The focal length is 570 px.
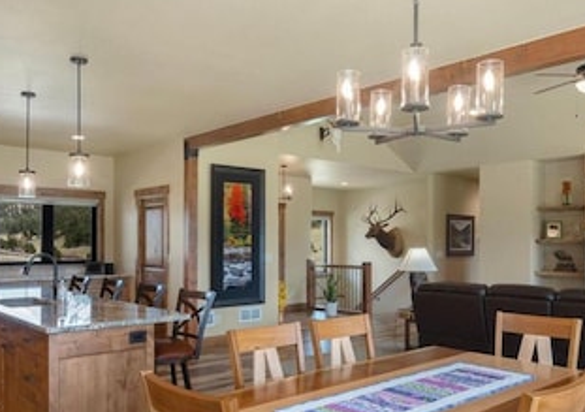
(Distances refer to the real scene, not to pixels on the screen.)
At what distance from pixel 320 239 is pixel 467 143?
4.91 m

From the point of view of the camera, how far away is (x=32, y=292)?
5216 mm

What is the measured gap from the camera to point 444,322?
5312 millimetres

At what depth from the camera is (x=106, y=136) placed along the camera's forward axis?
22.5ft

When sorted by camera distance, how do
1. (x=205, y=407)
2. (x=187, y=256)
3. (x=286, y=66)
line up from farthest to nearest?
1. (x=187, y=256)
2. (x=286, y=66)
3. (x=205, y=407)

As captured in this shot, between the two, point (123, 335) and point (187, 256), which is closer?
point (123, 335)

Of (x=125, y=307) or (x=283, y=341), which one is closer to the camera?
(x=283, y=341)

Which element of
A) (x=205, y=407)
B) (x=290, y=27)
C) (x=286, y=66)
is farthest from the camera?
(x=286, y=66)

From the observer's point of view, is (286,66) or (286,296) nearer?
(286,66)

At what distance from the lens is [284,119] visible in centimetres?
553

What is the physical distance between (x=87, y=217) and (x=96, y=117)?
8.77 ft

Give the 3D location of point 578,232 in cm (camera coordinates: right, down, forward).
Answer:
(417, 42, 852)

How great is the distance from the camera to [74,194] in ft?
25.8

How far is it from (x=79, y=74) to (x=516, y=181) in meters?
6.61

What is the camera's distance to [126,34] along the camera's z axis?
3.65 m

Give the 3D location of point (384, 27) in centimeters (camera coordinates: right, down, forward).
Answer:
(55, -105, 359)

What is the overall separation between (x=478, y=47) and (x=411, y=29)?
0.59 metres

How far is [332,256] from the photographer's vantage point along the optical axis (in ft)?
42.9

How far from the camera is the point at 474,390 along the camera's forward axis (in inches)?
86.7

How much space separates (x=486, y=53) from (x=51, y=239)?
240 inches

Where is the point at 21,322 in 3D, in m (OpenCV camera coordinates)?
(-1.57, 0.68, 3.21)

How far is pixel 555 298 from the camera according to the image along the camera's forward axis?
15.0 feet

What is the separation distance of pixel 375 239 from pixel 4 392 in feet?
29.6
